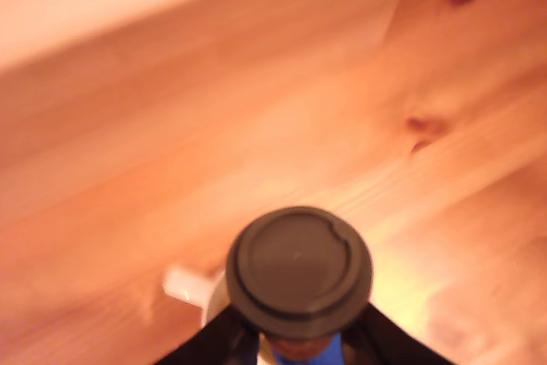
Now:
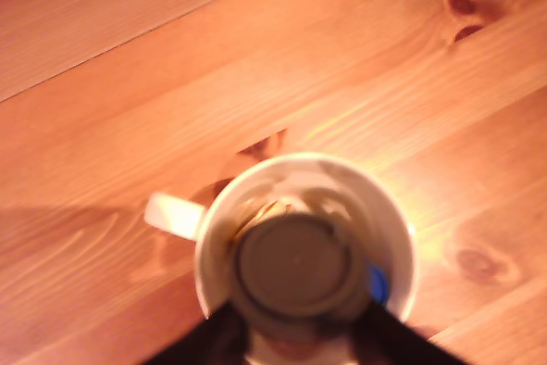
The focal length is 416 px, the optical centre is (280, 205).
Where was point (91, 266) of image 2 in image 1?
[116, 336]
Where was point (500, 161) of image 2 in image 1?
[457, 245]
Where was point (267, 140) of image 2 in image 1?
hidden
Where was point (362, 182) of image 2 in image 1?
hidden
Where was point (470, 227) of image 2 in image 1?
[437, 301]
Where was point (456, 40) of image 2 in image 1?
[413, 152]
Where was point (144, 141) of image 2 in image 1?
[167, 231]
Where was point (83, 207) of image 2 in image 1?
[114, 286]
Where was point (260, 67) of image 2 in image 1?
[260, 173]
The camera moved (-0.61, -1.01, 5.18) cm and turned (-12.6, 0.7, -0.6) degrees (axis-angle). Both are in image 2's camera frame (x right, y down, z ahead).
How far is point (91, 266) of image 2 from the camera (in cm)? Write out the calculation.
Match in image 1: (116, 336)
Lens distortion: small
Corrected for the turn = (116, 336) rotated by (12.6, -0.7, 0.6) degrees = (116, 239)
Parallax in y = 239 - 266 = -27 px
Pixels from centre = 239 - 205 = 34 px
Depth = (focal length * move down - pixels from centre * move ahead) / parallax = (416 * (-1.01) - 34 * 5.18) / (-27) = (-420.16 - 176.12) / (-27) = -596.28 / (-27) = 22.1 cm
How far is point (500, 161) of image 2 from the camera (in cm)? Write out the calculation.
Match in image 1: (457, 245)
Lens distortion: small
Corrected for the turn = (457, 245) rotated by (12.6, -0.7, 0.6) degrees = (452, 155)
Parallax in x = 452 - 500 = -48 px
Pixels from centre = 452 - 280 = 172 px
Depth = (focal length * move right - pixels from centre * move ahead) / parallax = (416 * (-0.61) - 172 * 5.18) / (-48) = (-253.76 - 890.96) / (-48) = -1144.72 / (-48) = 23.8 cm
